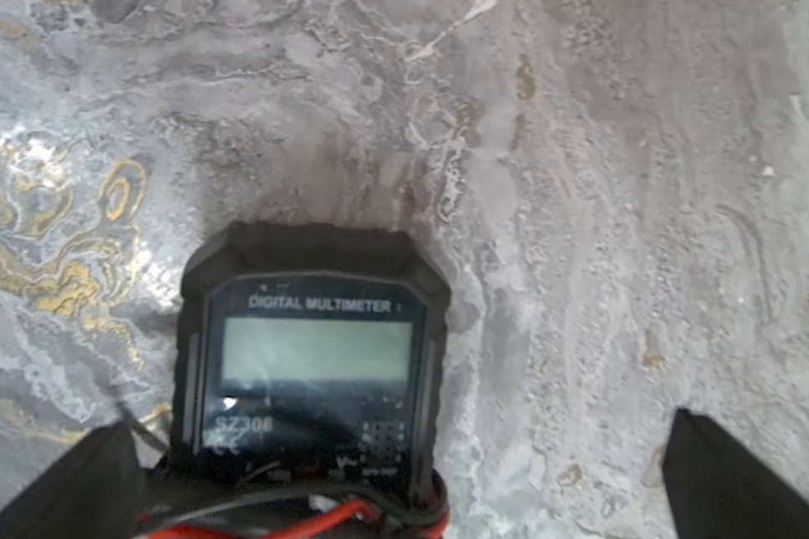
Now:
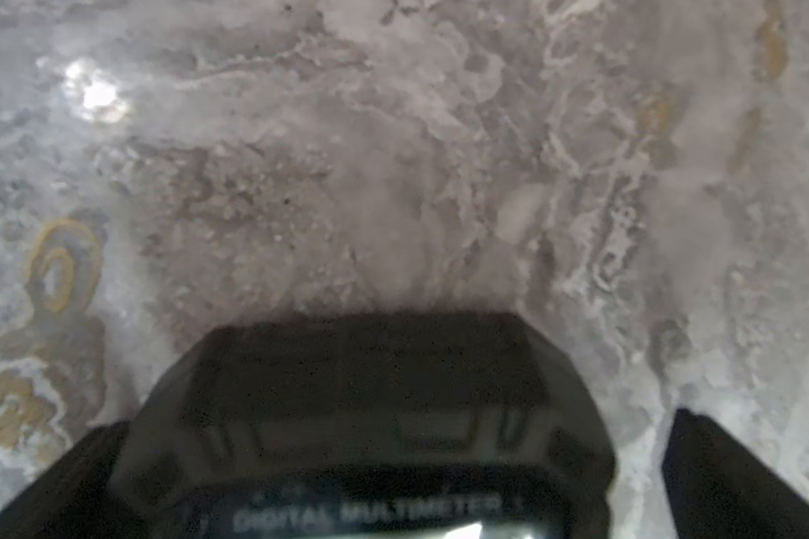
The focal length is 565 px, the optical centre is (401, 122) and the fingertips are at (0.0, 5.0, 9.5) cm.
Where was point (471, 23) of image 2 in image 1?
[364, 59]
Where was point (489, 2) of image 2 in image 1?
[374, 48]
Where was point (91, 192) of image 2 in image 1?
[146, 144]
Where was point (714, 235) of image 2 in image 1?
[506, 189]
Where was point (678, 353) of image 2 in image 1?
[491, 266]
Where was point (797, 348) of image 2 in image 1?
[563, 267]
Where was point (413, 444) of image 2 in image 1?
[347, 268]
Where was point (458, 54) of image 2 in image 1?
[358, 75]
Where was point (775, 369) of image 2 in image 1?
[551, 281]
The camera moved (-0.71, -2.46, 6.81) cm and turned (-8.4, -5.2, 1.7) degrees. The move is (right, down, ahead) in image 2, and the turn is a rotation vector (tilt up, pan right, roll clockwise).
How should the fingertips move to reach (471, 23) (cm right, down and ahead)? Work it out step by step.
Match in image 1: (364, 59)
Lens distortion: small
Corrected for the turn = (364, 59) rotated by (8.4, 5.2, -1.7) degrees = (412, -26)
Shift in x = 412 - 471 = -59 px
Pixels from centre = 412 - 401 = 11 px
Depth = (focal length · move right - pixels from centre · move ahead) / shift = (565 · (-0.71) - 11 · 6.81) / (-59) = (-401.15 - 74.91) / (-59) = -476.06 / (-59) = 8.1 cm
Right of the camera = (x - centre x) · depth / focal length = (471 - 401) · 8.1 / 565 = 1.0 cm
Down from the camera = (y - centre y) · depth / focal length = (23 - 122) · 8.1 / 565 = -1.4 cm
From the fingertips = (right, down, depth) - fingertips = (1.0, -1.4, 8.1) - (0.0, 5.0, 9.5) = (1.0, -6.4, -1.4) cm
If I closed now, would that point be between the fingertips? no
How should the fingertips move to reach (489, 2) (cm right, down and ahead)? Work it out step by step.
Match in image 1: (374, 48)
Lens distortion: small
Corrected for the turn = (374, 48) rotated by (8.4, 5.2, -1.7) degrees = (422, -38)
Shift in x = 422 - 489 = -67 px
Pixels from centre = 422 - 401 = 21 px
Depth = (focal length · move right - pixels from centre · move ahead) / shift = (565 · (-0.71) - 21 · 6.81) / (-67) = (-401.15 - 143.01) / (-67) = -544.16 / (-67) = 8.1 cm
Right of the camera = (x - centre x) · depth / focal length = (489 - 401) · 8.1 / 565 = 1.3 cm
Down from the camera = (y - centre y) · depth / focal length = (2 - 122) · 8.1 / 565 = -1.7 cm
From the fingertips = (right, down, depth) - fingertips = (1.3, -1.7, 8.1) - (0.0, 5.0, 9.5) = (1.3, -6.7, -1.4) cm
If I closed now, would that point be between the fingertips? no
